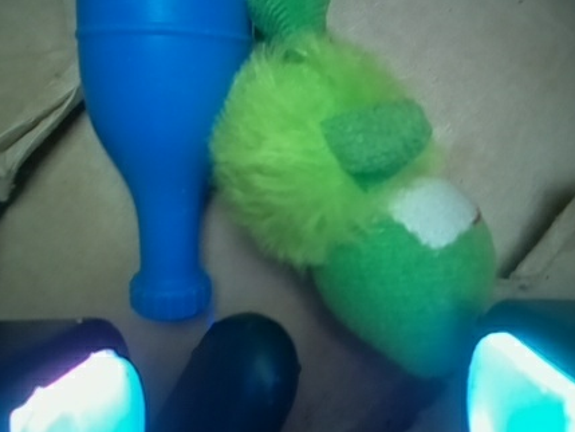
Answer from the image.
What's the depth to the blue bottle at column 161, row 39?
2.8 inches.
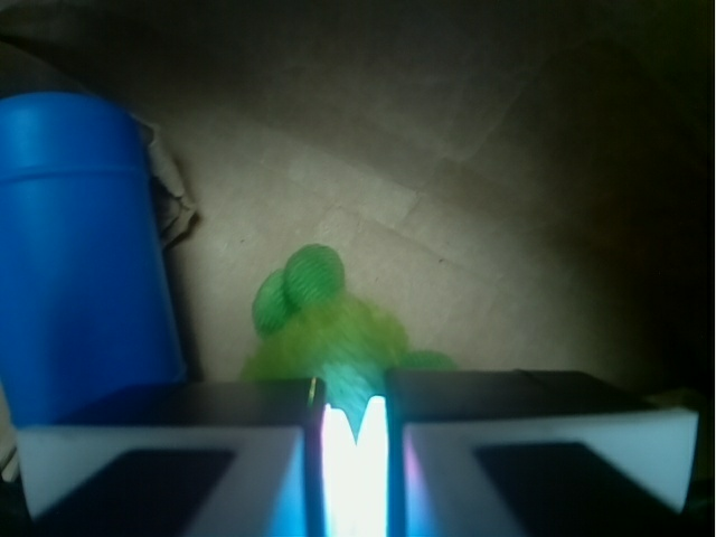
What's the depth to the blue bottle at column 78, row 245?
2.3 inches.
